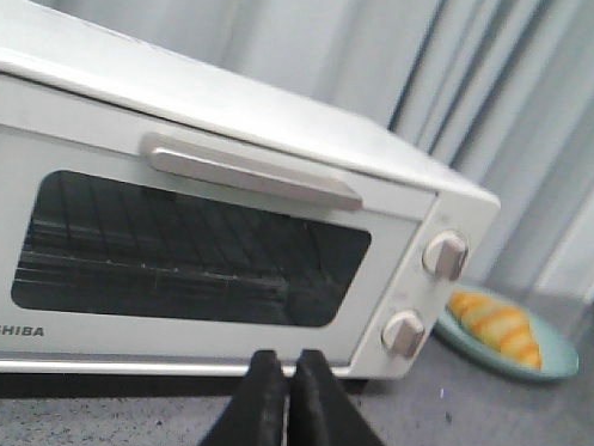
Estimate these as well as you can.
Relative to the camera, the surface at (543,350) is deeper than the surface at (285,199) by 39.1 centimetres.
The camera is separated from the surface at (325,377) by 9.9 centimetres.
Depth comparison of the surface at (504,433) and the surface at (400,200): the farther is the surface at (504,433).
